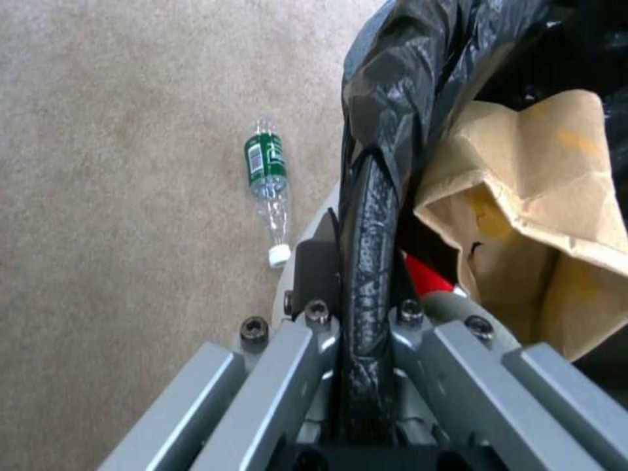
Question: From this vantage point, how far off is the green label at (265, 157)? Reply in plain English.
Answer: 47.6 cm.

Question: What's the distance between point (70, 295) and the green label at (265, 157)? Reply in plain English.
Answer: It comes to 27.5 cm.

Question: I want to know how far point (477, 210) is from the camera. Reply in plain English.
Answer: About 13.9 cm from the camera.

